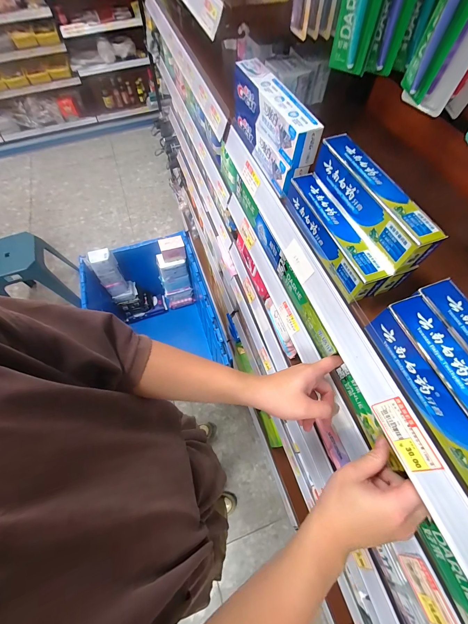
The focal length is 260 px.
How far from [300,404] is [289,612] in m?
0.21

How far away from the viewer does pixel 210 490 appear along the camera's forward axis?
524 mm

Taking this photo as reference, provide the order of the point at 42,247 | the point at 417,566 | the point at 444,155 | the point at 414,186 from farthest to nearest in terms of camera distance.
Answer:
the point at 42,247, the point at 414,186, the point at 444,155, the point at 417,566

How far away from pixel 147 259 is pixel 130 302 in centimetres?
21.4

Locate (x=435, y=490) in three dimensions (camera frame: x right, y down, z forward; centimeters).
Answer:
(19.4, 17.2, 24.9)

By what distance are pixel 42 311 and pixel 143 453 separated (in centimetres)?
22.9

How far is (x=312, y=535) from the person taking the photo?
297 millimetres

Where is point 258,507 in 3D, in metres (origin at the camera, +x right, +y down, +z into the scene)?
(0.126, 1.004, 1.330)

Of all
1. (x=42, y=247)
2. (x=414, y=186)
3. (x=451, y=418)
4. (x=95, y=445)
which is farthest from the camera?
(x=42, y=247)

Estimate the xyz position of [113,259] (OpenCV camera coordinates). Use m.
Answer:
(-0.468, -0.203, 1.006)

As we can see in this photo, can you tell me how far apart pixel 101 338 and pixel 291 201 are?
0.33 metres

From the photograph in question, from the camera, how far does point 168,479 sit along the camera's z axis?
14.71 inches

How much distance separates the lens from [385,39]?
0.29 meters

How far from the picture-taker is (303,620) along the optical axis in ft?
0.89

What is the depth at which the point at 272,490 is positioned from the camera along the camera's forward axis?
136.7 centimetres

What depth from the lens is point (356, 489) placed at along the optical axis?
29.4 centimetres

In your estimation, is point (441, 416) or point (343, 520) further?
point (343, 520)

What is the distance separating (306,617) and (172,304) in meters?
1.13

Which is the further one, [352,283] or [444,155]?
[444,155]

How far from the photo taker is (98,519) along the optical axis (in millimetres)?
241

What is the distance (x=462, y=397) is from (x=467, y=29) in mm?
326

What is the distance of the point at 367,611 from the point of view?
2.364ft

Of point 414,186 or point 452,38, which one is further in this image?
point 414,186
